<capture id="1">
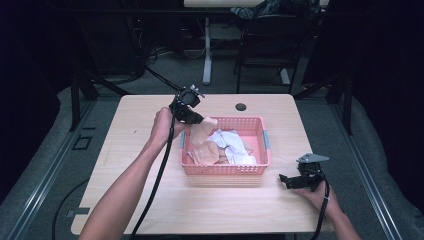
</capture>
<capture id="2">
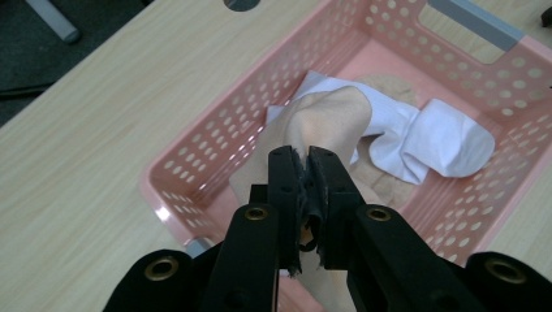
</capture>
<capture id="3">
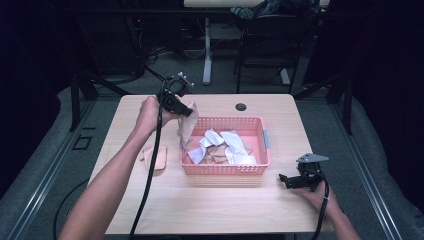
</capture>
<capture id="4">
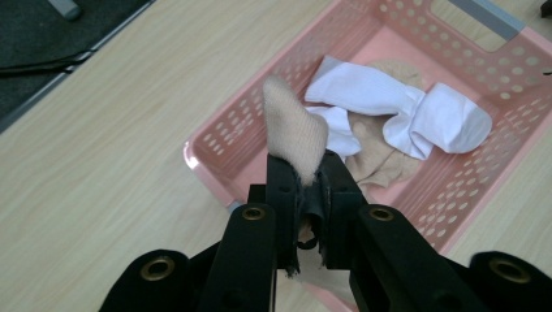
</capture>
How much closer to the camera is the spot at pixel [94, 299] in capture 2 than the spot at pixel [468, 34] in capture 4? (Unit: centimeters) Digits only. 9
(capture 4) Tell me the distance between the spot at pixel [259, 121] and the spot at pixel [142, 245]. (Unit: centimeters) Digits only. 18
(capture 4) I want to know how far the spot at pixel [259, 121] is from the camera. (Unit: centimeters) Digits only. 32
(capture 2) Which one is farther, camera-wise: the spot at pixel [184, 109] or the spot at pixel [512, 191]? spot at pixel [184, 109]
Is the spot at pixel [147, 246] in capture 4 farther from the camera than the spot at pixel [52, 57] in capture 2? No.
